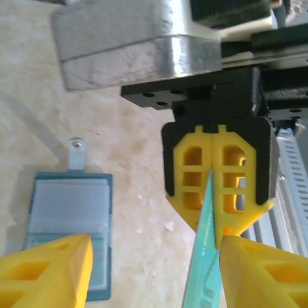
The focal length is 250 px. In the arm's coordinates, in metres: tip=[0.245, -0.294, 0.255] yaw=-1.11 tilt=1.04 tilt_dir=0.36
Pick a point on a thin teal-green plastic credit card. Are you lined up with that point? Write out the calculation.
Thin teal-green plastic credit card: at (205, 263)
Where the gripper would land if lowered straight down: (119, 295)
Offset right in the image ≈ 0.025 m
Offset up in the image ≈ 0.000 m
Image right, in the arm's axes = (cos(yaw), sin(yaw)) = (cos(-1.11), sin(-1.11)) = (0.445, -0.896)
Image up, in the arm's axes = (-sin(yaw), cos(yaw)) = (0.896, 0.445)
Move = offset right * image right + offset up * image up = 0.025 * (0.445, -0.896) + 0.000 * (0.896, 0.445) = (0.011, -0.022) m
New position = tip + move = (0.245, -0.294) + (0.011, -0.022) = (0.256, -0.316) m
Distance to move = sqrt(0.011^2 + (-0.022)^2) = 0.025 m
Lined up (within 0.02 m)? 0.025 >= 0.02, so no
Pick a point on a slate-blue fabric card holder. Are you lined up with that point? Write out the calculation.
Slate-blue fabric card holder: at (69, 212)
Where the gripper would land if lowered straight down: (119, 295)
Offset right in the image ≈ -0.071 m
Offset up in the image ≈ 0.090 m
Image right, in the arm's axes = (cos(yaw), sin(yaw)) = (cos(-1.11), sin(-1.11)) = (0.445, -0.896)
Image up, in the arm's axes = (-sin(yaw), cos(yaw)) = (0.896, 0.445)
Move = offset right * image right + offset up * image up = -0.071 * (0.445, -0.896) + 0.090 * (0.896, 0.445) = (0.049, 0.104) m
New position = tip + move = (0.245, -0.294) + (0.049, 0.104) = (0.294, -0.190) m
Distance to move = sqrt(0.049^2 + 0.104^2) = 0.115 m
Lined up (within 0.02 m)? 0.115 >= 0.02, so no
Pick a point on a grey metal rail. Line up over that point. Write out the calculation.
Grey metal rail: at (293, 186)
Where the gripper would land if lowered straight down: (119, 295)
Offset right in the image ≈ 0.271 m
Offset up in the image ≈ 0.164 m
Image right, in the arm's axes = (cos(yaw), sin(yaw)) = (cos(-1.11), sin(-1.11)) = (0.445, -0.896)
Image up, in the arm's axes = (-sin(yaw), cos(yaw)) = (0.896, 0.445)
Move = offset right * image right + offset up * image up = 0.271 * (0.445, -0.896) + 0.164 * (0.896, 0.445) = (0.268, -0.170) m
New position = tip + move = (0.245, -0.294) + (0.268, -0.170) = (0.513, -0.464) m
Distance to move = sqrt(0.268^2 + (-0.170)^2) = 0.317 m
Lined up before the move (within 0.02 m)? 0.317 >= 0.02, so no
